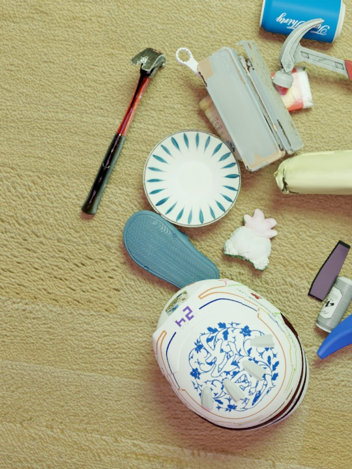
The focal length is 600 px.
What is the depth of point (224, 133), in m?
1.09
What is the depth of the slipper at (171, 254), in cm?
113.7
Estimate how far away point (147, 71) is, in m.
1.07
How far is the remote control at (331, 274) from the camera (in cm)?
117.1
